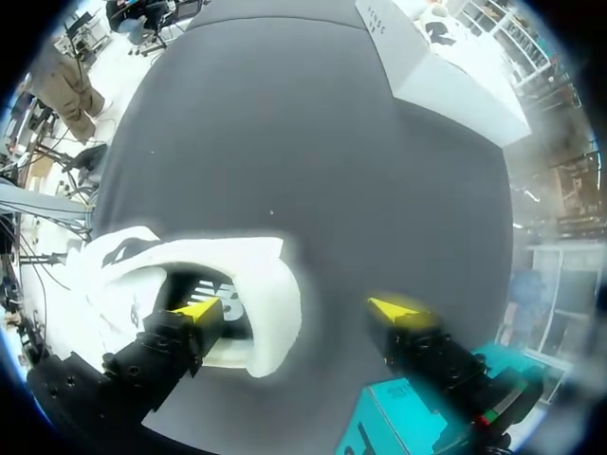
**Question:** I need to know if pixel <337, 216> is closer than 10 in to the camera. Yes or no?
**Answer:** yes

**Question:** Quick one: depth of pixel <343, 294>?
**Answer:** 7.3 in

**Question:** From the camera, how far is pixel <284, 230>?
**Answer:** 7.3 in

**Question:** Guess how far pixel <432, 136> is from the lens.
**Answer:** 8.0 in

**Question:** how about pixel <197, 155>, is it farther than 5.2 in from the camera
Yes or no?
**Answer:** yes

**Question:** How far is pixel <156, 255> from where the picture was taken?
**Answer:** 4.0 in

